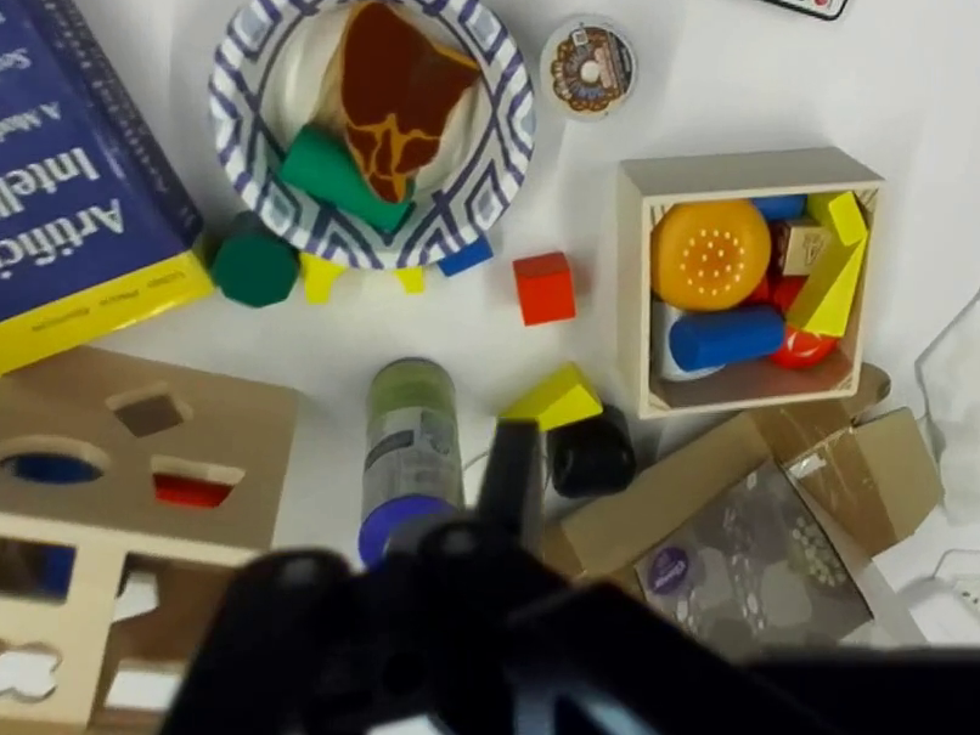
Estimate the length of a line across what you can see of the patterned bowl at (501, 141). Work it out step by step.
Real span ~ 14.9 cm
Opposite edges: (213, 124), (532, 95)
Apparent span = sqrt((532 - 213)**2 + (124 - 95)**2) = 320 px
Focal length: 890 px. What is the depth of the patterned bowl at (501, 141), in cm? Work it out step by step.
Distance from the camera = focal length * real span / apparent span = 890 * 14.9 / 320 = 41.4 cm
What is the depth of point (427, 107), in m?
0.436
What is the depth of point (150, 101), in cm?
43.8
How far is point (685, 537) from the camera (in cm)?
57.8
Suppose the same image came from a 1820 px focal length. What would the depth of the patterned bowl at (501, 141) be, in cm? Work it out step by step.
Distance from the camera = focal length * real span / apparent span = 1820 * 14.9 / 320 = 84.7 cm
